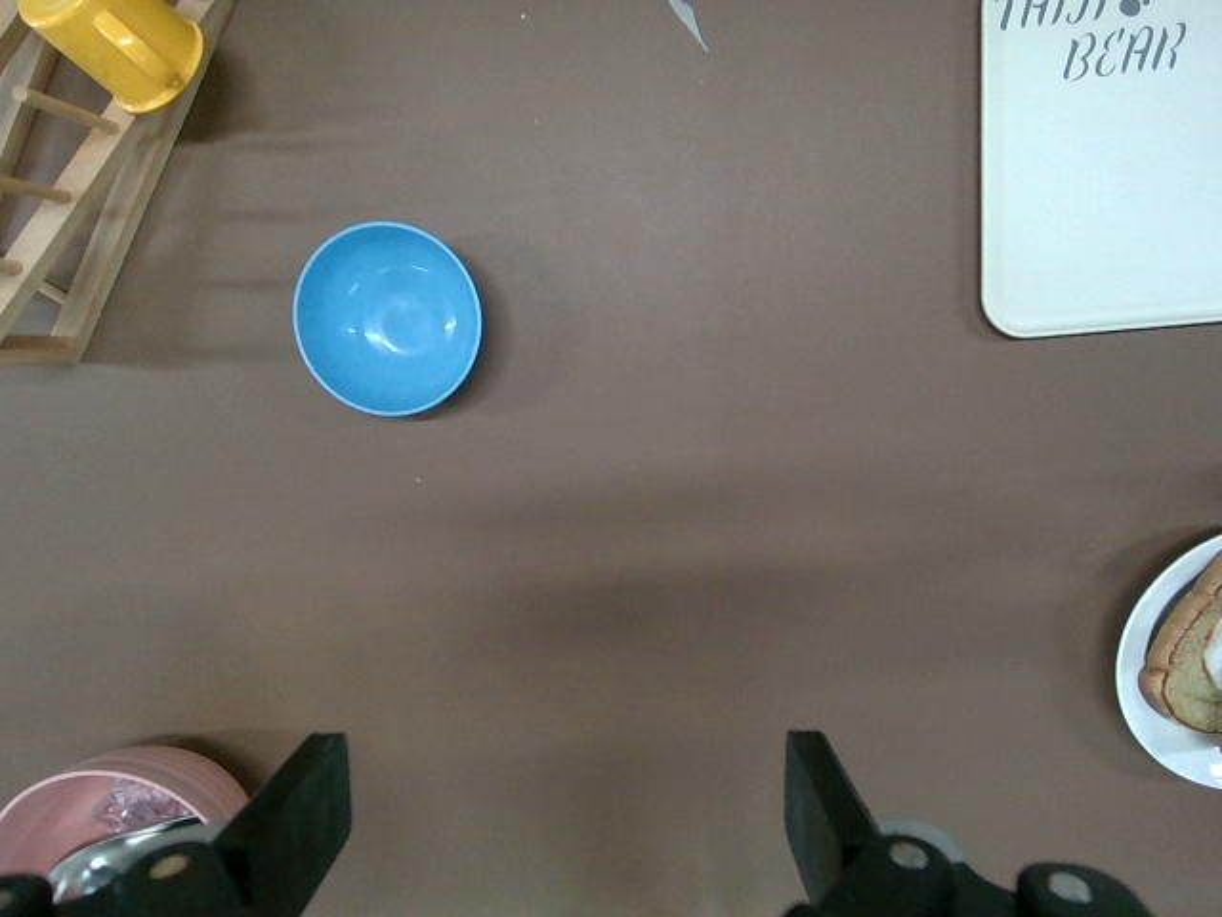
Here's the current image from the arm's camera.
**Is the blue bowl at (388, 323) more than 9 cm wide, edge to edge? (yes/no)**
Yes.

